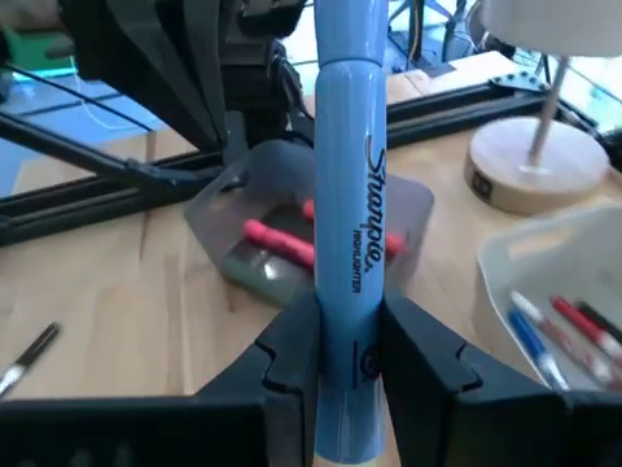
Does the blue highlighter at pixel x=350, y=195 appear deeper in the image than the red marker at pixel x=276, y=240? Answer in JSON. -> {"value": false}
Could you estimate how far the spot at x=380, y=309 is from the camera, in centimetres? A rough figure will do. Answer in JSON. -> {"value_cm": 9}
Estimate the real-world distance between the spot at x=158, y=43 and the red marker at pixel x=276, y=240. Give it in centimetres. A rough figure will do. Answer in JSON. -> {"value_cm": 23}
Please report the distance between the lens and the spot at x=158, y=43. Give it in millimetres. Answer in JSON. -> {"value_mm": 171}
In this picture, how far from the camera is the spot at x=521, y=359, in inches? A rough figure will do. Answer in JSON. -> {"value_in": 11}
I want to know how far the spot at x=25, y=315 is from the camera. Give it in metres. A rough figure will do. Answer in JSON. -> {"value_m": 0.41}
